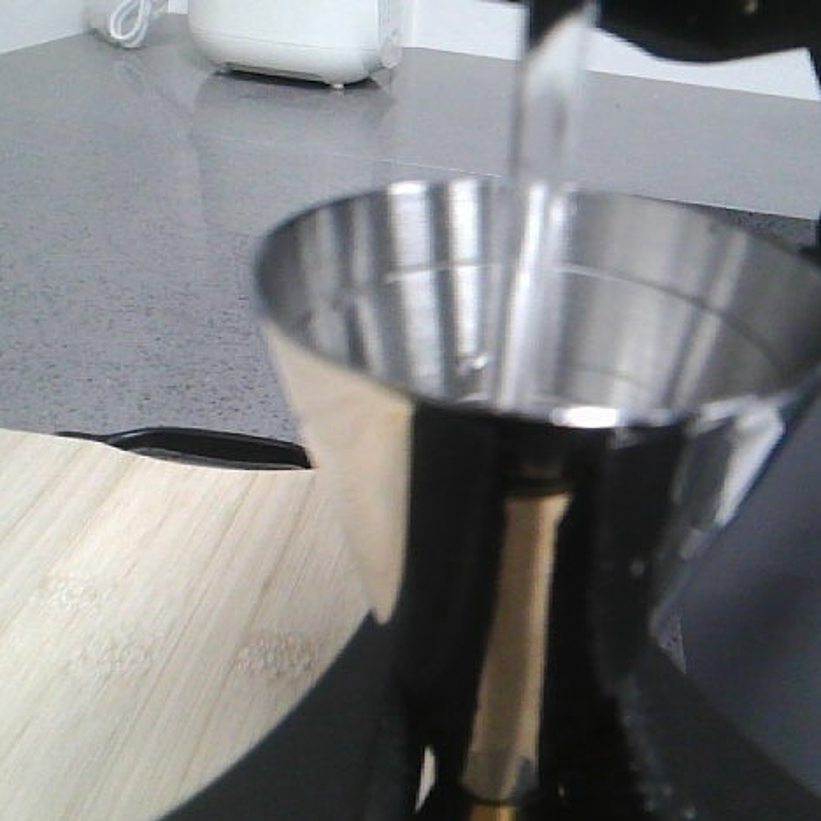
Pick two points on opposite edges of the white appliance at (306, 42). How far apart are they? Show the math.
Real span ≈ 21.1 cm
Opposite edges: (197, 42), (399, 42)
Span in pixels = 399 - 197 = 202 px
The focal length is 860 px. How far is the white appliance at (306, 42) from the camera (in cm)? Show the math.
Depth = focal length · real span / span in pixels = 860 · 21.1 / 202 = 89.8 cm
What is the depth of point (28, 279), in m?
0.446
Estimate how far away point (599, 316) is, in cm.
14.3
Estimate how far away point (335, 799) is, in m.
0.061
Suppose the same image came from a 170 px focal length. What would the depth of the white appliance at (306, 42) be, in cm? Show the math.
Depth = focal length · real span / span in pixels = 170 · 21.1 / 202 = 17.8 cm
